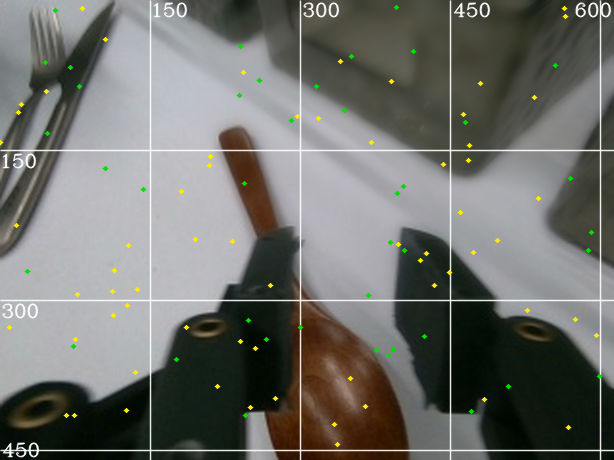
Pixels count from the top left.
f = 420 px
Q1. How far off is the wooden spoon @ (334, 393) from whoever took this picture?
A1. 12.5 centimeters

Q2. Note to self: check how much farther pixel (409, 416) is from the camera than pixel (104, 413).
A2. 7.4 centimeters

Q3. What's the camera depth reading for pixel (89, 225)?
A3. 20.3 centimeters

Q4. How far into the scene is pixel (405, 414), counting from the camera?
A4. 13.7 centimeters

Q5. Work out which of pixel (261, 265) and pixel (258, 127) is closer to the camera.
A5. Pixel (261, 265)

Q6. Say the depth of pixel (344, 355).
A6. 12.1 centimeters

